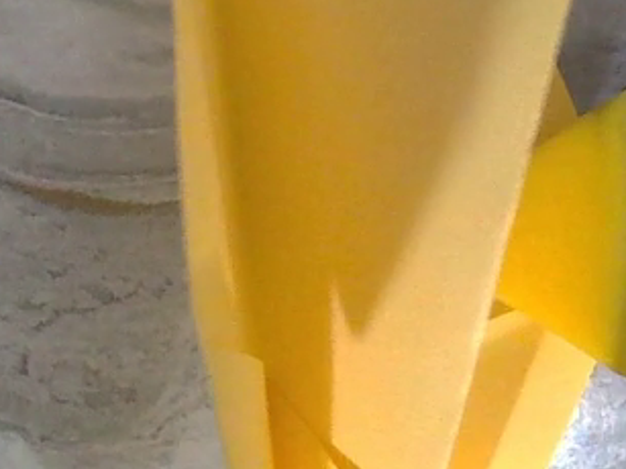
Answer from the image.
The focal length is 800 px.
Prompt: Could you tell me how far apart the point at (x=168, y=333) and the point at (x=43, y=206) really are? Measure in m.
Response: 0.026 m

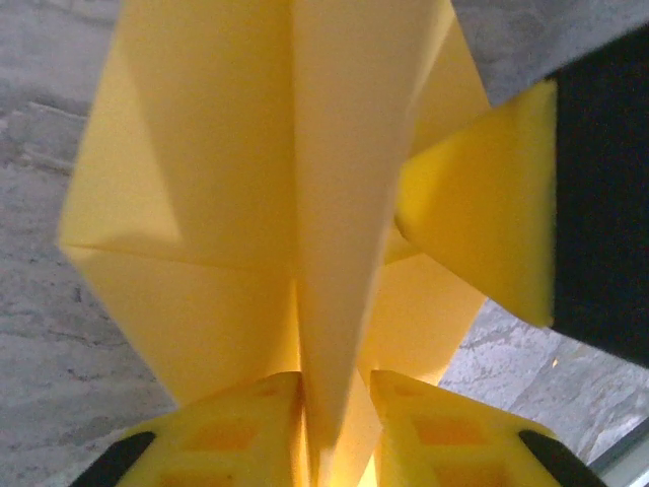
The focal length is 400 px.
Prompt: Could you tell me how far apart the point at (x=284, y=356) and the point at (x=46, y=385) really are? Measure in m.
Response: 0.051 m

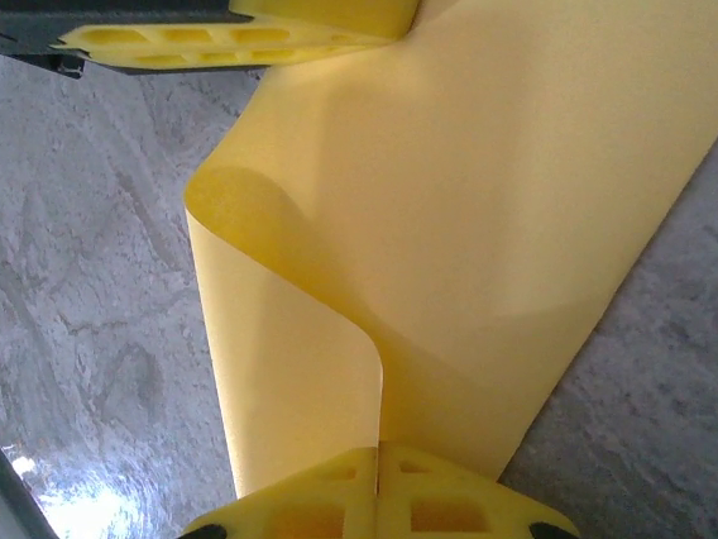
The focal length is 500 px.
Prompt: Could you tell me how far apart the point at (x=436, y=411) and the point at (x=612, y=348) really are? Measure in m.
Response: 0.032 m

